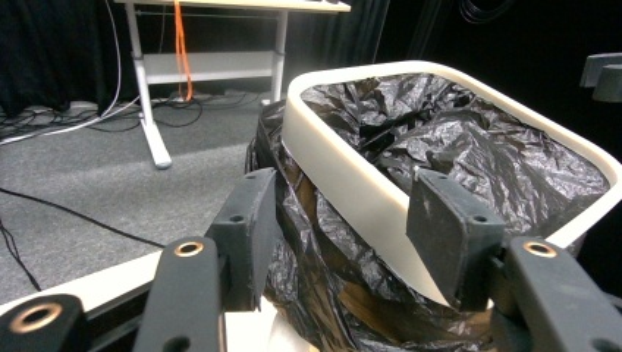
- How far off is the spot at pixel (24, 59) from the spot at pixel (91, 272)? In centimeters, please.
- Roughly 117.1 centimeters.
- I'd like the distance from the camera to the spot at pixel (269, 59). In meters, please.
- Depth: 1.871 meters.
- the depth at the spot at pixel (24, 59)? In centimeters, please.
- Close to 149.6 centimeters.
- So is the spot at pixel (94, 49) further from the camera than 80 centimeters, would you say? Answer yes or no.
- Yes
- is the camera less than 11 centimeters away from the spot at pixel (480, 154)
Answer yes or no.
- No
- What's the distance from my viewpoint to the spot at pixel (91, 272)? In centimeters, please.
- Around 103.6 centimeters.
